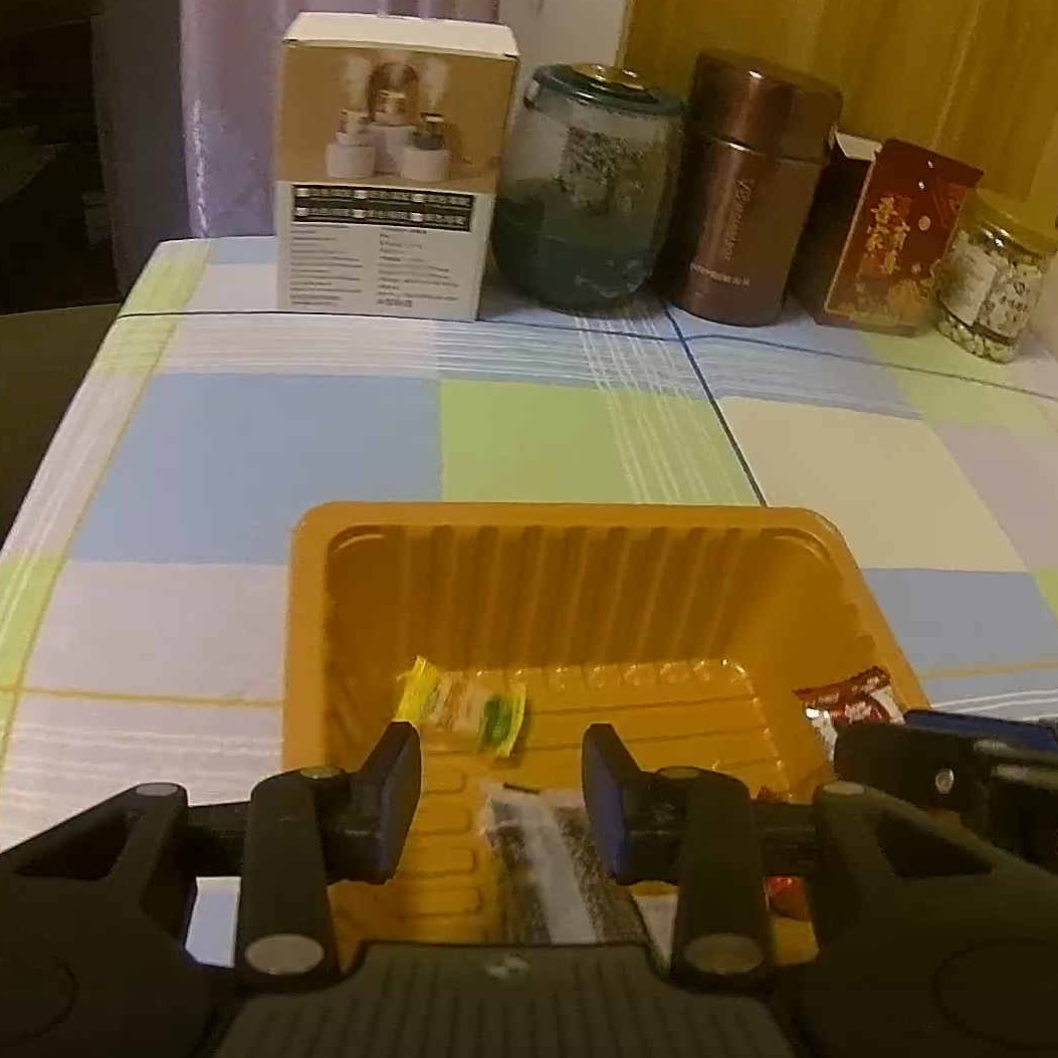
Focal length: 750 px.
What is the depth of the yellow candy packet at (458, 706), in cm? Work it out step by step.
Physical size ≈ 4.6 cm
Edge pixels: (402, 690), (522, 725)
Apparent size = √((522 − 402)² + (725 − 690)²) = 125 px
Distance from the camera = focal length × physical size / apparent size = 750 × 4.6 / 125 = 27.6 cm
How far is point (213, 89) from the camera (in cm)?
110.9
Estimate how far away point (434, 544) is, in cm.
25.9
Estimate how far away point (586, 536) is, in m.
0.27
